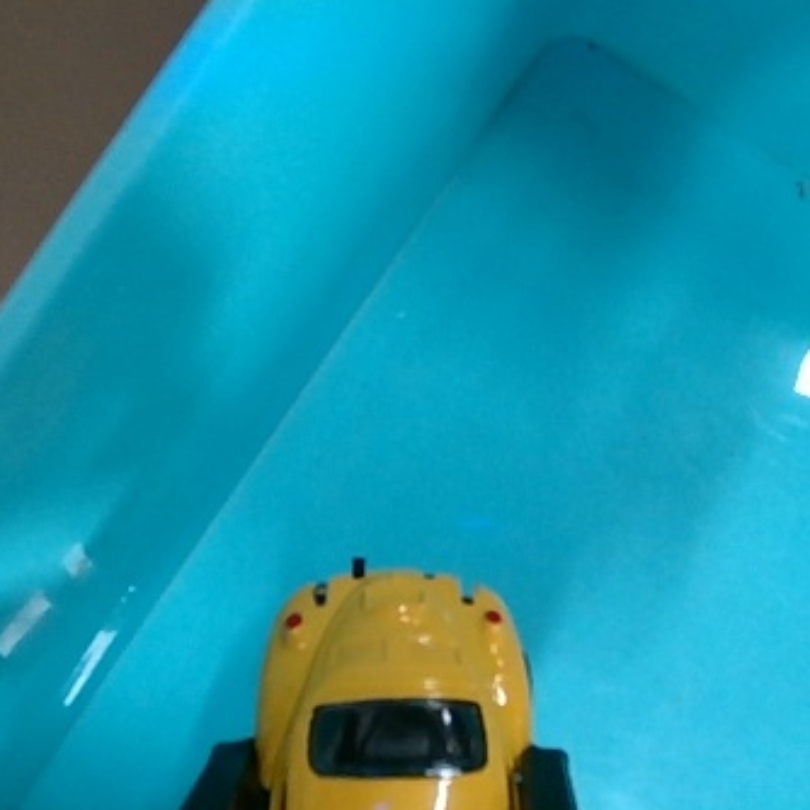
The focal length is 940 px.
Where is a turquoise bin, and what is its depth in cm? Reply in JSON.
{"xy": [706, 263], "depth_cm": 19.8}
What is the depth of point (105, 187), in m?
0.11
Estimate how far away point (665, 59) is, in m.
0.19
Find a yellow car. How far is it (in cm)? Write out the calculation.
Pixel: (394, 709)
Edges: (270, 799), (512, 799)
Span in pixels = 512 − 270 = 242 px
Actual span ≈ 3.7 cm
Distance from the camera = focal length × actual span ÷ span in pixels = 940 × 3.7 ÷ 242 = 14.4 cm
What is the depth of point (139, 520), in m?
0.17
